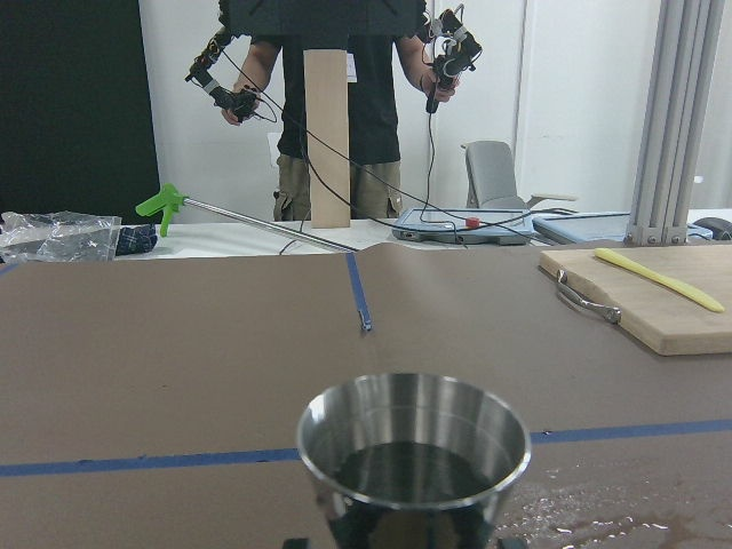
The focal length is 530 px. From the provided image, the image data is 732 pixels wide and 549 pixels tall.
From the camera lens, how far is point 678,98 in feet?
2.030

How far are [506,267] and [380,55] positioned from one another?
119.8 cm

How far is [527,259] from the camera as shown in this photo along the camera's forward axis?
2.112ft

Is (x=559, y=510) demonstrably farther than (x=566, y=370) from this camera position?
No

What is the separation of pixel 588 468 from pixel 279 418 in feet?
0.575

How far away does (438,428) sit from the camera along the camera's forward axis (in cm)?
13.2

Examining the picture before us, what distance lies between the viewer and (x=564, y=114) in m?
2.550

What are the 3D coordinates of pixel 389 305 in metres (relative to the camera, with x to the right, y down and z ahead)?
(0.021, 0.027, 0.500)

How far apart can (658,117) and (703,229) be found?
57.2 centimetres

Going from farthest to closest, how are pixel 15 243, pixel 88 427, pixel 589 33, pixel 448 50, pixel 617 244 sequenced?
1. pixel 589 33
2. pixel 448 50
3. pixel 15 243
4. pixel 617 244
5. pixel 88 427

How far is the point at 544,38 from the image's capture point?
2430 mm

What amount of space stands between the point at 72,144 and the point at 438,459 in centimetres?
252.1

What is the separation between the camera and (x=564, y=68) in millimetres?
2482

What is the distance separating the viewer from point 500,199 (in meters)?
2.250

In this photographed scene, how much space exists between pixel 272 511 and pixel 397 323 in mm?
234

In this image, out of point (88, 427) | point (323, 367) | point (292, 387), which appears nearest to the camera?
point (88, 427)

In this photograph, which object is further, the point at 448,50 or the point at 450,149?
the point at 450,149

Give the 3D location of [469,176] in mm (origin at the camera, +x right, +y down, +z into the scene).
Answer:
(404, -396, 2091)

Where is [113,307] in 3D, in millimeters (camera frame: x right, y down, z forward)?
(-240, 28, 504)

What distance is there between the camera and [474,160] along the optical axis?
2085 mm

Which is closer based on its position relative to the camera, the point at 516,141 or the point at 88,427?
the point at 88,427

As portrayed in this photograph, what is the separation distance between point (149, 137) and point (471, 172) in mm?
1363

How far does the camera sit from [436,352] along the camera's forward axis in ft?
1.331
